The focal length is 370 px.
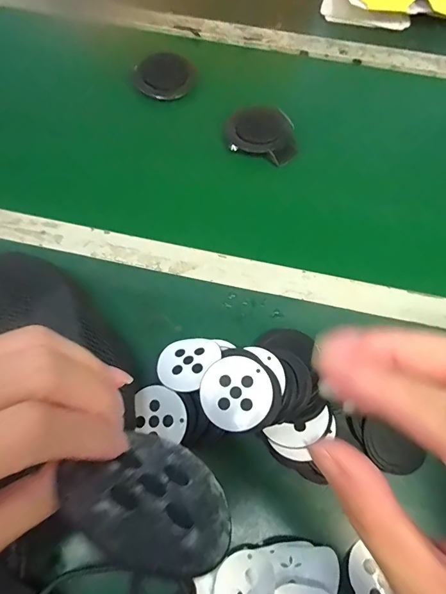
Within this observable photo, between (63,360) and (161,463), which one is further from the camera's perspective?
(161,463)

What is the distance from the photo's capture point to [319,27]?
2.014ft

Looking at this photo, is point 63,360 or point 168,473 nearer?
point 63,360

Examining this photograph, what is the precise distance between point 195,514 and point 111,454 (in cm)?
3.5

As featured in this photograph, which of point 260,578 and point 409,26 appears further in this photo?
point 409,26

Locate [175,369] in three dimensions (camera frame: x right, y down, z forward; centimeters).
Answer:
(-4.4, 6.8, 34.1)

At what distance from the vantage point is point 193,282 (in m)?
0.403

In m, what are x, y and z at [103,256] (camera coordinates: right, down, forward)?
(-0.135, -0.046, 0.415)

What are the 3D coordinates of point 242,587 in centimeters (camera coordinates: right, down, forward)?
(1.5, 22.2, 27.9)

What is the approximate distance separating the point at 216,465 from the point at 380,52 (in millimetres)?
650

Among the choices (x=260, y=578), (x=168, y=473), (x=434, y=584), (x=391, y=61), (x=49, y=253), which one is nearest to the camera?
(x=434, y=584)

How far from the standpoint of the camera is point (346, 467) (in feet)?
0.376

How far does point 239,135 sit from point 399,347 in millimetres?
440

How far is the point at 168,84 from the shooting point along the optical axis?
1.740ft

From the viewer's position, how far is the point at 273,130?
486 mm

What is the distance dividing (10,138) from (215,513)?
676 mm

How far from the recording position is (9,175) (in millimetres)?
641

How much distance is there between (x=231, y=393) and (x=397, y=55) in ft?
1.960

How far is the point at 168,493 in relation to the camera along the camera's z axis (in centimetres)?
12.7

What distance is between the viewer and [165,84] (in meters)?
0.530

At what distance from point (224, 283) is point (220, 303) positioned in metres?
0.024

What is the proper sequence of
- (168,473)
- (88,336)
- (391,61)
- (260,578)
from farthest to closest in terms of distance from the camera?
(391,61)
(88,336)
(260,578)
(168,473)

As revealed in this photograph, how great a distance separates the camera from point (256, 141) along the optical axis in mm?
487
